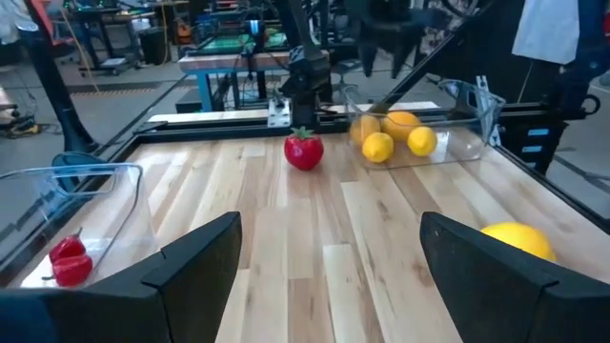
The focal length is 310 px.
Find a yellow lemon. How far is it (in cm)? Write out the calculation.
Position in the image: (377, 147)
Edges: (362, 147), (393, 147)
Apparent size = 393 − 362 = 31 px
True size ≈ 5.3 cm
Depth = focal length × true size / apparent size = 310 × 5.3 / 31 = 53.0 cm
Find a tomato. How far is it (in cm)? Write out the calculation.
Position in the image: (303, 148)
Edges: (287, 137), (320, 161)
Apparent size = √((320 − 287)² + (161 − 137)²) = 41 px
True size ≈ 7.0 cm
Depth = focal length × true size / apparent size = 310 × 7.0 / 41 = 52.9 cm
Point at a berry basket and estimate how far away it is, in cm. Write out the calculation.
Position in the image: (398, 138)
Edges: (350, 128), (495, 119)
Apparent size = √((495 − 350)² + (128 − 119)²) = 145 px
True size ≈ 27.8 cm
Depth = focal length × true size / apparent size = 310 × 27.8 / 145 = 59.4 cm
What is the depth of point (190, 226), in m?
0.423
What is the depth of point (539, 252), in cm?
31.2
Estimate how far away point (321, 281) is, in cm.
33.4
